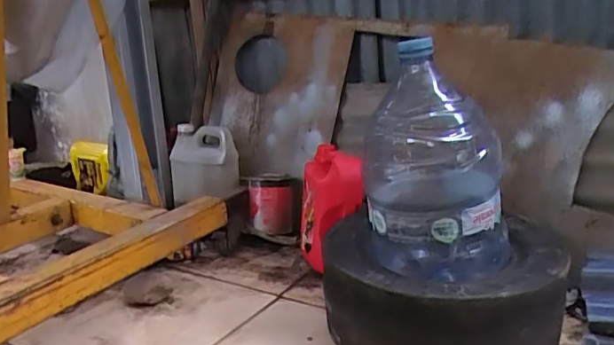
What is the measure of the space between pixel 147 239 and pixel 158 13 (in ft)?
3.340

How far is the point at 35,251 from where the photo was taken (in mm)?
1461

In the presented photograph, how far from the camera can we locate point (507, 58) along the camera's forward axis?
1.129 metres

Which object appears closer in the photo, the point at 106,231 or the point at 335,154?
the point at 335,154

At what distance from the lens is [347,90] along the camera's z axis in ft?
4.041

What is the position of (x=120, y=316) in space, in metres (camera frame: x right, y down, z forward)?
(-0.407, 0.313, 1.141)

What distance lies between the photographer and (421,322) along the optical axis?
810 millimetres

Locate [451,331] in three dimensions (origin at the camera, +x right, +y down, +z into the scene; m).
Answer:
(0.222, 0.245, 0.807)

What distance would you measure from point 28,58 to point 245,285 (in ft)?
2.290

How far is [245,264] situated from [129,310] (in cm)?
30.7

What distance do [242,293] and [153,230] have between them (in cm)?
24.9

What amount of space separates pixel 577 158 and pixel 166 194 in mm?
1077

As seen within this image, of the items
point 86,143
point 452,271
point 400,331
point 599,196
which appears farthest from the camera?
point 86,143

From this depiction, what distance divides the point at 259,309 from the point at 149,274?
0.290 metres

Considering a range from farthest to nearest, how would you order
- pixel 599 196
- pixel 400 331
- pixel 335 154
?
pixel 335 154 → pixel 599 196 → pixel 400 331

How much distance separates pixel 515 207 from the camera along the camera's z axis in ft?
3.562

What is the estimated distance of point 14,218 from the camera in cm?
124.4

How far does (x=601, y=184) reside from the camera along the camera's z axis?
101.9 cm

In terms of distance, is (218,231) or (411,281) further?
(218,231)

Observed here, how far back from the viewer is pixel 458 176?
83.9 centimetres

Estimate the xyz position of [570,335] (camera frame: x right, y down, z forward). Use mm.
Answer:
(472, 292, 938)

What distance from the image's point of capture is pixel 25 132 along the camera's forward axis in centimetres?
213.0
